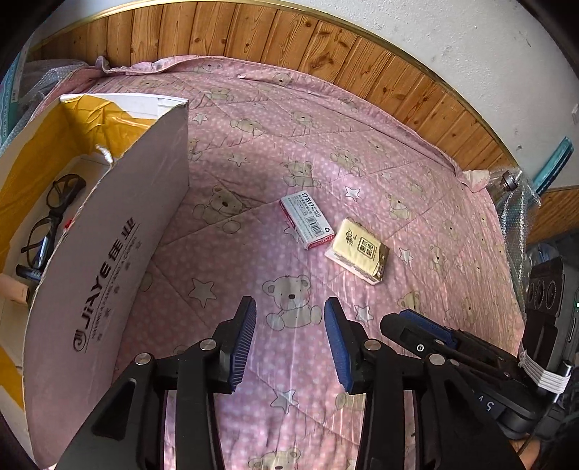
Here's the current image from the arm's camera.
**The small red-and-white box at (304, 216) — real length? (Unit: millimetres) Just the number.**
72

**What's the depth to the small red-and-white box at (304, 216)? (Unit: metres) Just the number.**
0.258

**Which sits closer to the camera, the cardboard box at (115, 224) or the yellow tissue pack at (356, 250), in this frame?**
cardboard box

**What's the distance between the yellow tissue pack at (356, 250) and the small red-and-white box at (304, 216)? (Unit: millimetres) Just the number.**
73

